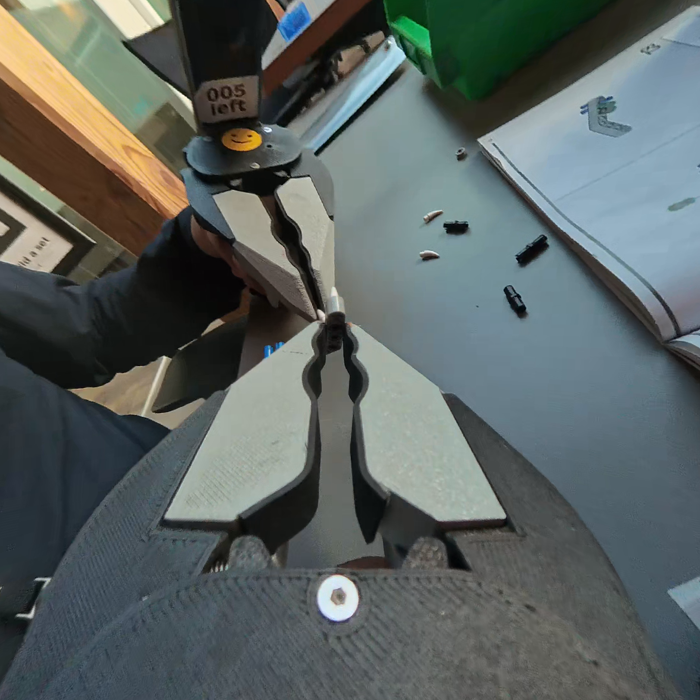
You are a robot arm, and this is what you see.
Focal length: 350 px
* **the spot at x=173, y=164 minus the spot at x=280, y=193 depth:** 368.7 cm
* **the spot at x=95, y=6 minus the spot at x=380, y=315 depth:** 307.9 cm
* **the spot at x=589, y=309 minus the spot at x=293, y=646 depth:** 11.1 cm
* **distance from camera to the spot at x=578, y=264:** 16.9 cm
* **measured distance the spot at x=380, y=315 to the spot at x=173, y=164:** 466.9 cm
